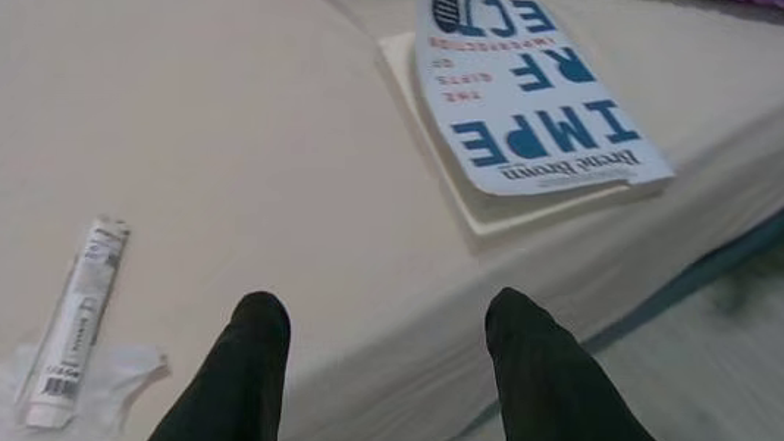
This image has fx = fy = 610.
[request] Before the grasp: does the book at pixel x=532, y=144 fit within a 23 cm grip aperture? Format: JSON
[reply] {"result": true}
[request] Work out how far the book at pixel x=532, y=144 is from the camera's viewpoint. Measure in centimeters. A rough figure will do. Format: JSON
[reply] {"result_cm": 40}
